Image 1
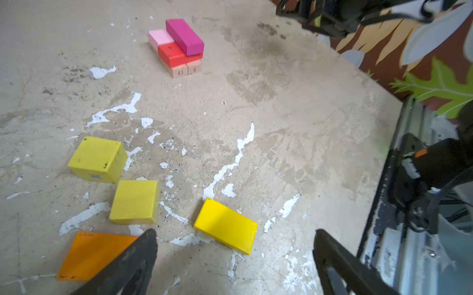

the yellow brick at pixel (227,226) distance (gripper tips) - 6.9 cm.
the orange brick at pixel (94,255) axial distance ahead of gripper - 1.6 cm.
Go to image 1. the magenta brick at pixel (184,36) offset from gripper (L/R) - Left 7.1 cm.
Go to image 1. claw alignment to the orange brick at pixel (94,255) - Left 10.4 cm, down 3.6 cm.
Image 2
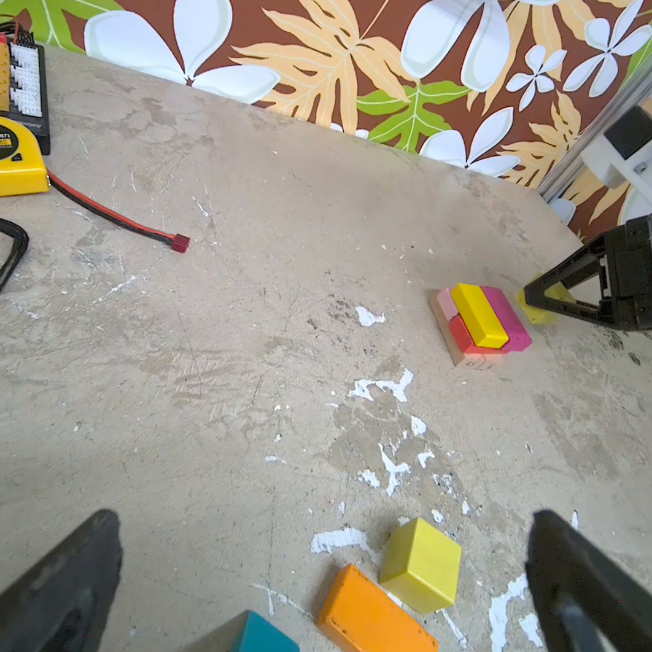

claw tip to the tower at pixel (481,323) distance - 29.8 cm.
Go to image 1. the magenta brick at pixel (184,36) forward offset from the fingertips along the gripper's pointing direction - 22.1 cm.
